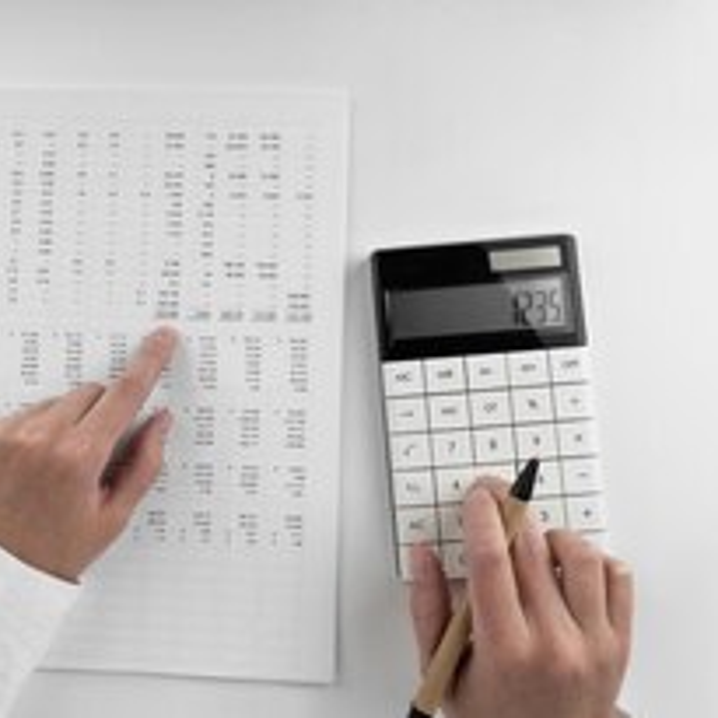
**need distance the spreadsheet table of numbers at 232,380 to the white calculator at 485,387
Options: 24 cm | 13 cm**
13 cm

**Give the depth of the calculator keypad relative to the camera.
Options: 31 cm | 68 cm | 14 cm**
68 cm

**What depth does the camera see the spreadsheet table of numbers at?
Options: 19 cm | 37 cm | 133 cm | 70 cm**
70 cm

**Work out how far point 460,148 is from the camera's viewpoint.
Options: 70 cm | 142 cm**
70 cm

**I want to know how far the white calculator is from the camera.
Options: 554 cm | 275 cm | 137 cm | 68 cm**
68 cm

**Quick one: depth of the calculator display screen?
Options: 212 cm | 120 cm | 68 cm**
68 cm

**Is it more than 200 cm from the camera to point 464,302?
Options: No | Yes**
No

